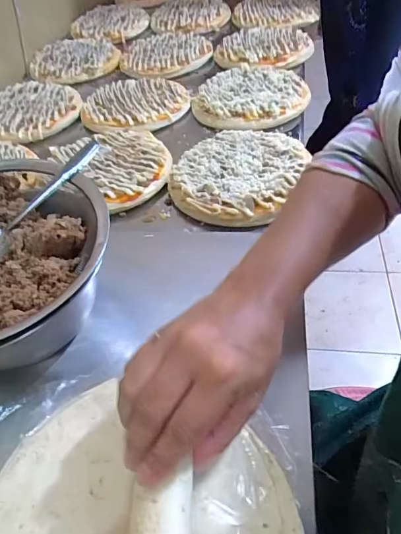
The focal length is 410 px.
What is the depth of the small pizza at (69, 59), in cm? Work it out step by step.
Endpoints: (30, 62), (119, 61)
Real size ≈ 19.7 cm
Apparent size = √((119 - 30)² + (62 - 61)²) = 89 px
Depth = focal length · real size / apparent size = 410 · 19.7 / 89 = 90.8 cm
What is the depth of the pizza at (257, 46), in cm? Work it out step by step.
Endpoints: (214, 50), (314, 49)
Real size ≈ 20.3 cm
Apparent size = √((314 - 214)² + (50 - 49)²) = 100 px
Depth = focal length · real size / apparent size = 410 · 20.3 / 100 = 83.2 cm
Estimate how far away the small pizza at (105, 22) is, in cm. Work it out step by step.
Endpoints: (73, 21), (147, 28)
Real size ≈ 18.5 cm
Apparent size = √((147 - 73)² + (28 - 21)²) = 74 px
Depth = focal length · real size / apparent size = 410 · 18.5 / 74 = 102.5 cm
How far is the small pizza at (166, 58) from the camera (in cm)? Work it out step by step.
Endpoints: (122, 54), (212, 56)
Real size ≈ 19.4 cm
Apparent size = √((212 - 122)² + (56 - 54)²) = 90 px
Depth = focal length · real size / apparent size = 410 · 19.4 / 90 = 88.4 cm
